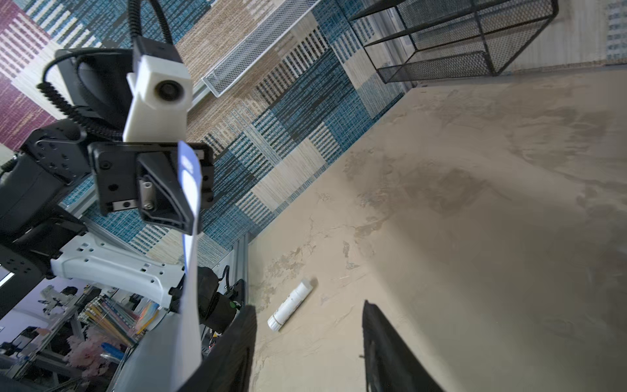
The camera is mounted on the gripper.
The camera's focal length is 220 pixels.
Prompt: Is 29 cm more than the distance from the fingertips to the paper at pixel (190, 176)?
Response: yep

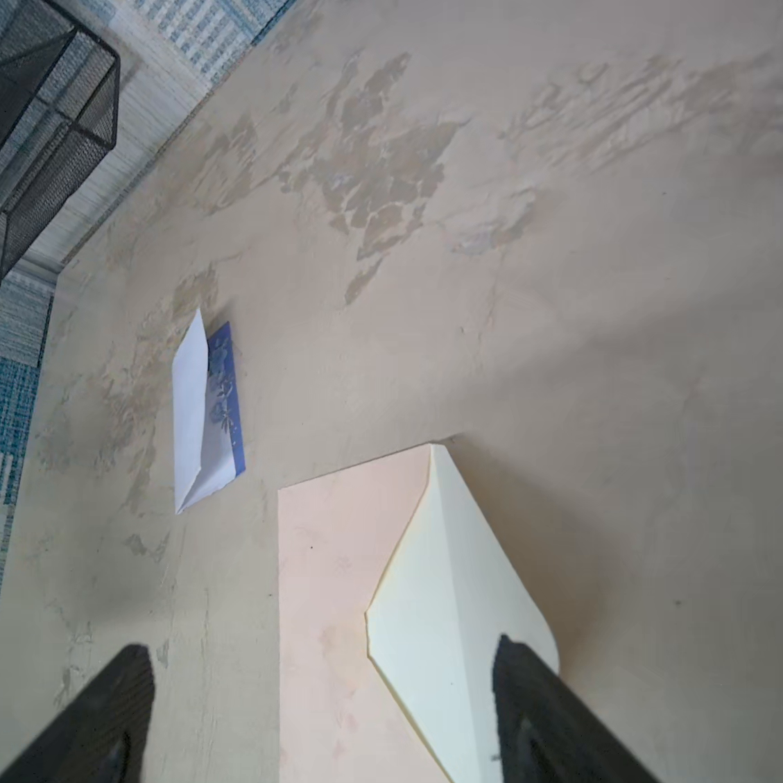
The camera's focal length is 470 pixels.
Prompt: Is 59 cm more than the distance from the fingertips to the paper at pixel (200, 359)?
Response: yep

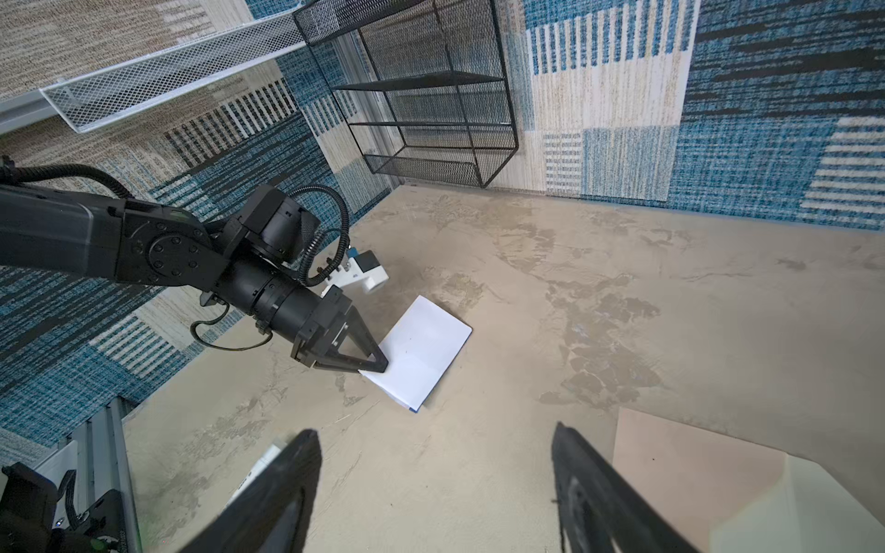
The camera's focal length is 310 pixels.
Prompt: Is 40 cm more than the distance from the fingertips to the paper at pixel (422, 344)?
Response: yep

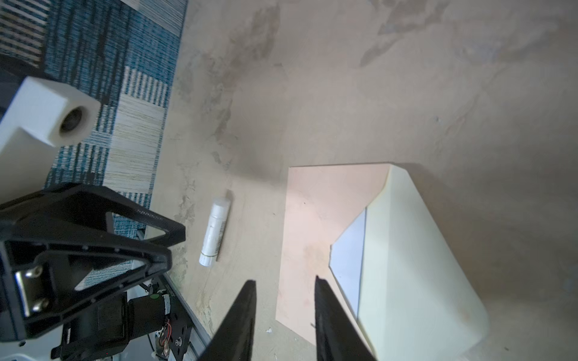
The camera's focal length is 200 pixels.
Prompt: Is 7.4 cm more than the distance from the fingertips to the pale pink envelope at pixel (330, 192)?
Response: nope

